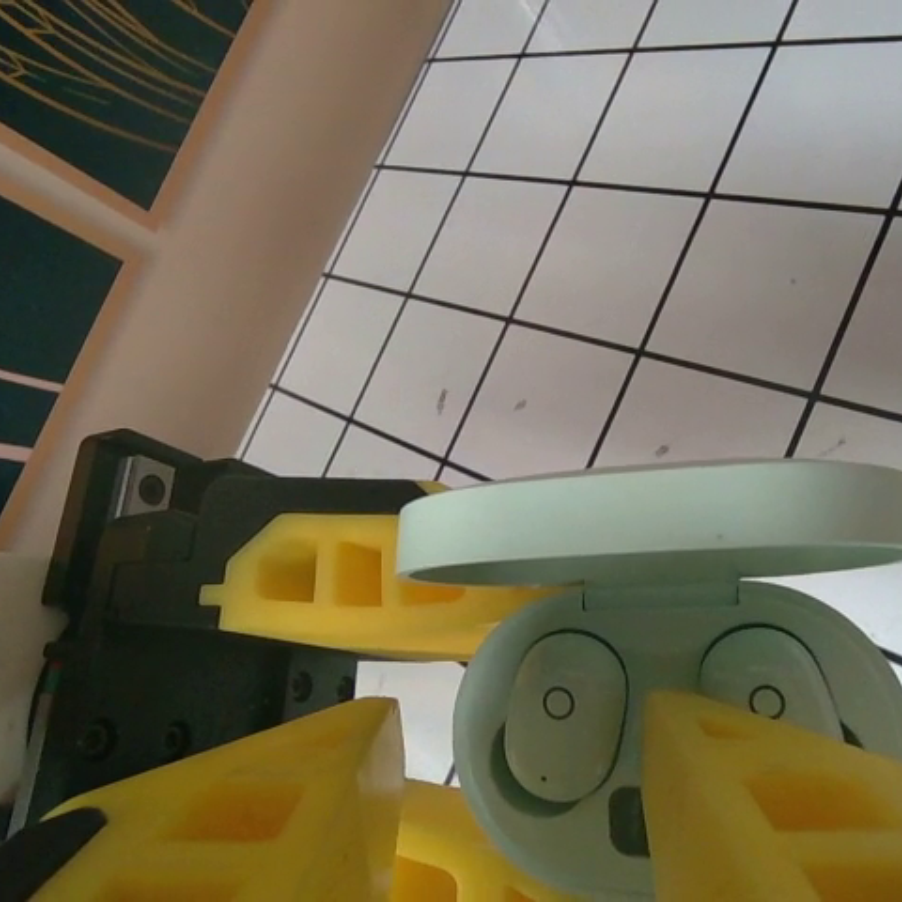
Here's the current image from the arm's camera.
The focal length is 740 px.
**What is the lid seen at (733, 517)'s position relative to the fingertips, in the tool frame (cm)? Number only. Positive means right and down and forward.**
(+1.9, -3.8, -1.0)

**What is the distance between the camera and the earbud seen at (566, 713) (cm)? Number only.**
9.7

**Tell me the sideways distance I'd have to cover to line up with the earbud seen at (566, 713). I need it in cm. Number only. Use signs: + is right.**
+0.6

